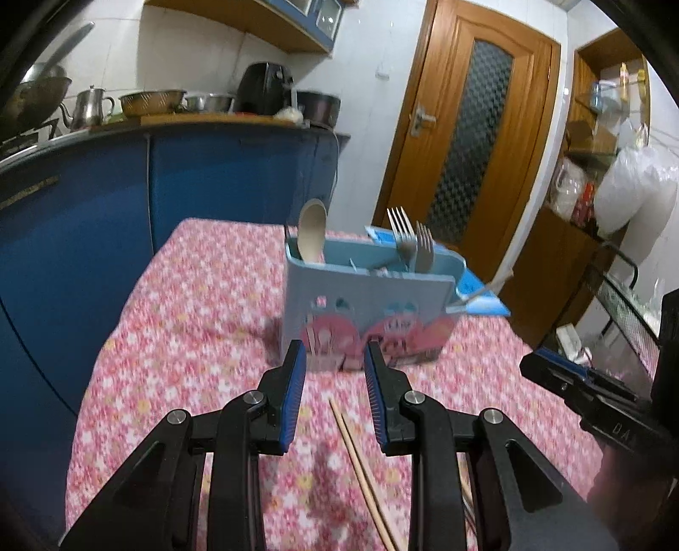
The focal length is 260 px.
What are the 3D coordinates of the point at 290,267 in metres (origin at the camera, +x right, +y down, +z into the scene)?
(-0.035, -0.012, 0.188)

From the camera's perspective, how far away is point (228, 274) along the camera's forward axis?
33.4cm

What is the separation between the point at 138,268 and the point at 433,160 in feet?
4.497

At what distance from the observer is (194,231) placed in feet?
1.336

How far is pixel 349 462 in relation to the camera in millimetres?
167

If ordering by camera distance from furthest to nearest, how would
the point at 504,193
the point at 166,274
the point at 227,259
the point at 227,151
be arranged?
1. the point at 504,193
2. the point at 227,151
3. the point at 227,259
4. the point at 166,274

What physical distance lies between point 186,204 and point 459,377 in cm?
64.2

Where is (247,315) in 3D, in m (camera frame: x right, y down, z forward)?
(-0.102, 0.036, 0.279)

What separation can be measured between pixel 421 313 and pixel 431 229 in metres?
1.342

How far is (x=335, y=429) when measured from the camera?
19.0cm

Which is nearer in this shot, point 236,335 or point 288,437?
point 288,437

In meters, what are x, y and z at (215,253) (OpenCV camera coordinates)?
(-0.190, -0.046, 0.370)

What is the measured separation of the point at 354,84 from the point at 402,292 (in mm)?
1538

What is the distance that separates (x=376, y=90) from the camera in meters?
1.189

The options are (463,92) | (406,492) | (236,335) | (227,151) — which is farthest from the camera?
(463,92)

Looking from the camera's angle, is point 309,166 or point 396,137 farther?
point 396,137

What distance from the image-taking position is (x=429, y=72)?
3.160 feet

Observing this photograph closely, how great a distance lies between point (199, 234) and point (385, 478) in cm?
44.1

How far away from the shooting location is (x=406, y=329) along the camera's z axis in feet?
0.756

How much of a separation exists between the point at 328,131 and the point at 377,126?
39.4 cm

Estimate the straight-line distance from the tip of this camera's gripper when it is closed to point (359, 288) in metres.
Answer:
0.076

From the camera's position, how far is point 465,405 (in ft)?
0.751

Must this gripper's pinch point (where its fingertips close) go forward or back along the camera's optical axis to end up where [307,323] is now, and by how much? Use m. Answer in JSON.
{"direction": "forward", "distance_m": 0.081}

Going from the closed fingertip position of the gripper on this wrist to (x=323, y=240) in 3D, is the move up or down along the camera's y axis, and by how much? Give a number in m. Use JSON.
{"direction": "up", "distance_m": 0.073}

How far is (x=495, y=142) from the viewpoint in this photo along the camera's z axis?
42.92 inches

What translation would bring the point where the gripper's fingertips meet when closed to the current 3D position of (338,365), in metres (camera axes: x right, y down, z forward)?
(0.000, 0.044, 0.111)
